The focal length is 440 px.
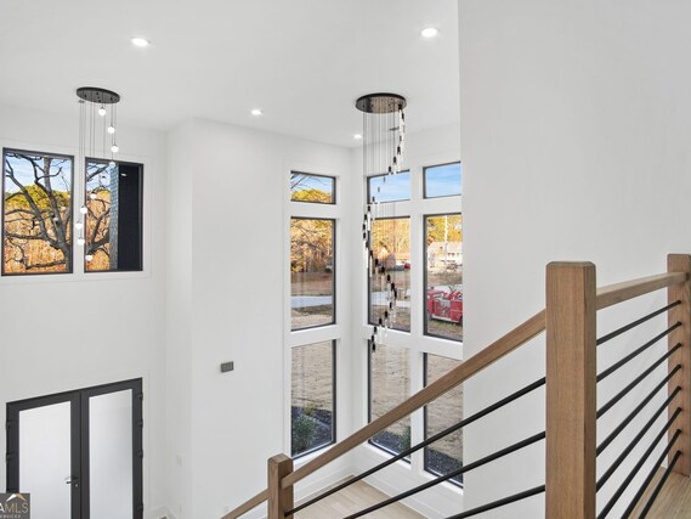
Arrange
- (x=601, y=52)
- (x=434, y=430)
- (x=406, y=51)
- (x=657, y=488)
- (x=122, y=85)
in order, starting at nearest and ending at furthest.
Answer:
(x=657, y=488) → (x=601, y=52) → (x=406, y=51) → (x=122, y=85) → (x=434, y=430)

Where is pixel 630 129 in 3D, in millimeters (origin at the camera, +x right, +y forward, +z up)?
(1097, 1696, 499)

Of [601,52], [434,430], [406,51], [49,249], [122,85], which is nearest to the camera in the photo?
[601,52]

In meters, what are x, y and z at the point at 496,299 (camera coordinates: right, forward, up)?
(0.72, 2.10, -0.19)

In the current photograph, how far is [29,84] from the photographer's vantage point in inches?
146

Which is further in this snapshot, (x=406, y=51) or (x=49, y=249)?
(x=49, y=249)

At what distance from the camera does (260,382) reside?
531 centimetres

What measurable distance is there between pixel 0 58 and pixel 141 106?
1.21 m

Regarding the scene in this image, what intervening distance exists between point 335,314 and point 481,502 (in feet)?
14.0

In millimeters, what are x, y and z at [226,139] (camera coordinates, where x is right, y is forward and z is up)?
(-1355, 4971, 1367)

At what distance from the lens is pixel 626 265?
1721mm

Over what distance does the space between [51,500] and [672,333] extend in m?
5.55

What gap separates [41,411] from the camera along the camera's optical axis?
14.6 ft

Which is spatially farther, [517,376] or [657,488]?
[517,376]

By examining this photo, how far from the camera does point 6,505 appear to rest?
4089 millimetres

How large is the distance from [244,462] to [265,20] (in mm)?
4593

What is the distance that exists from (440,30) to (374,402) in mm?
4886

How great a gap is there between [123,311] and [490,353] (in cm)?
477

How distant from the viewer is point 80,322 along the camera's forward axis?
15.2 feet

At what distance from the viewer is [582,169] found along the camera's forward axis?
1.83m

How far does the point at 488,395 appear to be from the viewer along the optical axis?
6.96 ft

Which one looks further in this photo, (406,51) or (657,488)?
(406,51)

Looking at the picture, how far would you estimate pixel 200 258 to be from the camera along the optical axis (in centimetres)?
477
